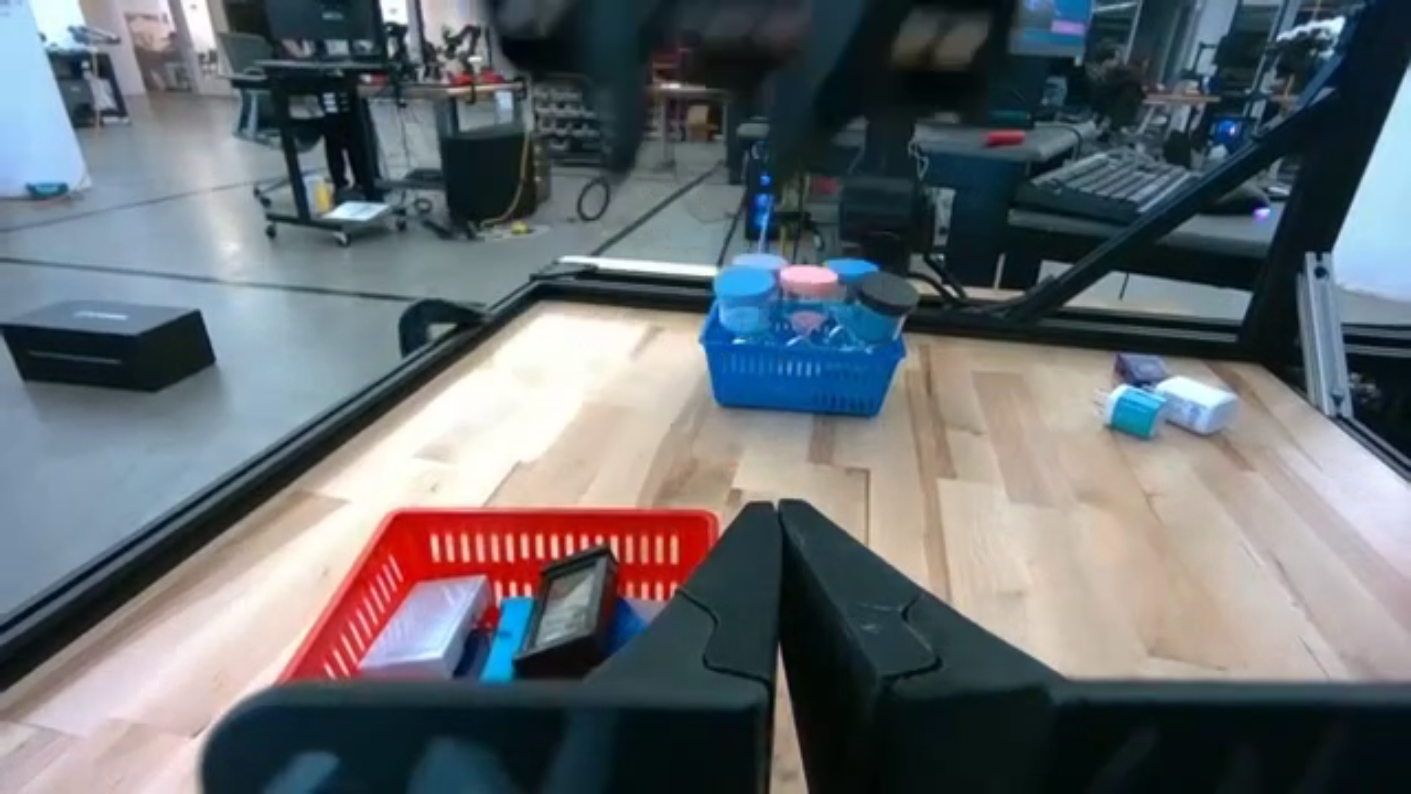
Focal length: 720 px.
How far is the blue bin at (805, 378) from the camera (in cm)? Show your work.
Real size ≈ 13.7 cm
Edge pixels: (706, 354), (888, 385)
Size in pixels = √((888 − 706)² + (385 − 354)²) = 185 px
Depth = focal length × real size / size in pixels = 720 × 13.7 / 185 = 53.3 cm
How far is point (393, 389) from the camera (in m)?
0.551
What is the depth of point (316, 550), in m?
0.391
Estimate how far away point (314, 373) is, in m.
2.524
